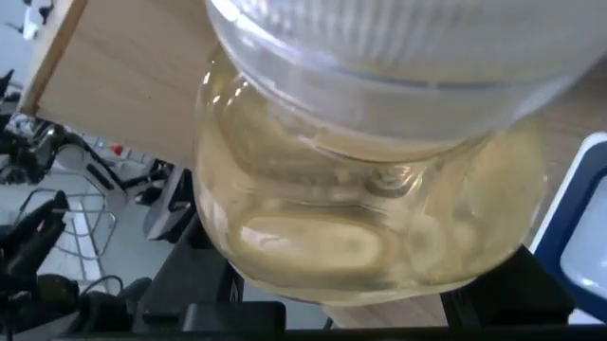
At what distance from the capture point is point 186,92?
58.4 cm

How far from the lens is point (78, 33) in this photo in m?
0.46

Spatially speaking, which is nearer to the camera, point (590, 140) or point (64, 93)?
point (590, 140)

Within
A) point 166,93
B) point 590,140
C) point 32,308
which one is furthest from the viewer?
point 166,93

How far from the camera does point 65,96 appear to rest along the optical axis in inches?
18.96

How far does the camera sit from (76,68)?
0.47 metres

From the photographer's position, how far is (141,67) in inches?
20.66

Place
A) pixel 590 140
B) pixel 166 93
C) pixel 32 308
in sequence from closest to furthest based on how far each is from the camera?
pixel 590 140 → pixel 32 308 → pixel 166 93

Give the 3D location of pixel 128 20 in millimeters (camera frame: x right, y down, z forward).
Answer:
(-275, -236, 486)

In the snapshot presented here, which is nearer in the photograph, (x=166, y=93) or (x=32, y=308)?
(x=32, y=308)

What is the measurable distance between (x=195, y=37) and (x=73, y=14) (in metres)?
0.18

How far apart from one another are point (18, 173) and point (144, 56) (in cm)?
109.3

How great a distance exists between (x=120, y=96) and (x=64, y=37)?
10.8 centimetres

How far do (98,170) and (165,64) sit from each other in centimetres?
130.7

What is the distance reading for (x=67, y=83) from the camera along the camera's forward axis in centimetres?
47.7

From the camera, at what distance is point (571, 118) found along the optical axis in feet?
0.70

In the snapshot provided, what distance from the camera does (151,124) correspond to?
1.873 ft

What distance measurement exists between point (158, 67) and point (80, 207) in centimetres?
261.3

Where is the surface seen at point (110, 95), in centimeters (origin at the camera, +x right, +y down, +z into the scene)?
(-32.2, -12.4, 51.5)

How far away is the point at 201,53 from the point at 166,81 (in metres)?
0.08

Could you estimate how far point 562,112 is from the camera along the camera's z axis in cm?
21.8

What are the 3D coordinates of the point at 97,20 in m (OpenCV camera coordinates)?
(-0.311, -0.226, 0.465)

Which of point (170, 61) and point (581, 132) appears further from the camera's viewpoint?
point (170, 61)
